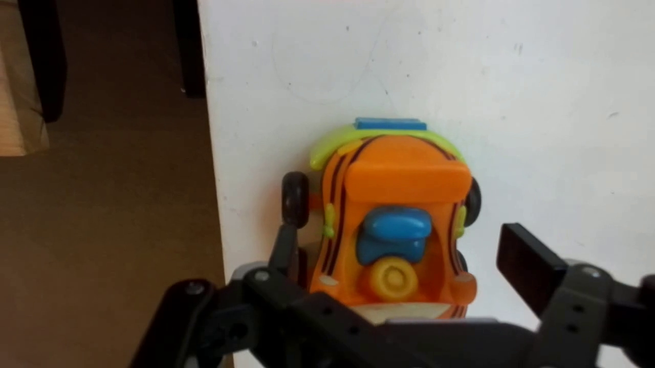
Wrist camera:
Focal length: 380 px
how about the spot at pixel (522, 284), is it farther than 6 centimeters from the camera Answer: Yes.
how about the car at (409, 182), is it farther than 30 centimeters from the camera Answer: No.
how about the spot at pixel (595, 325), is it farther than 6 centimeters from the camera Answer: Yes.
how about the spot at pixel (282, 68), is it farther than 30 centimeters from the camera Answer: No.
